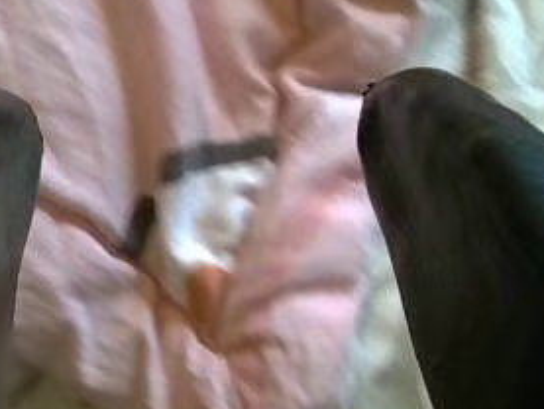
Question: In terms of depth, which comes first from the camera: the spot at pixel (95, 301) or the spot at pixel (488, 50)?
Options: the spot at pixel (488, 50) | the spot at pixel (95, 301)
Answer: the spot at pixel (95, 301)

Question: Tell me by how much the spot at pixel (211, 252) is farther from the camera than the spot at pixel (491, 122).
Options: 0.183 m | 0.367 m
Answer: 0.183 m

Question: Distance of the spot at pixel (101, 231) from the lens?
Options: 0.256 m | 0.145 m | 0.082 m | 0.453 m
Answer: 0.256 m

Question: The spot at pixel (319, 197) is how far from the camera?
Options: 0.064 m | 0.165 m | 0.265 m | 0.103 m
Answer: 0.265 m

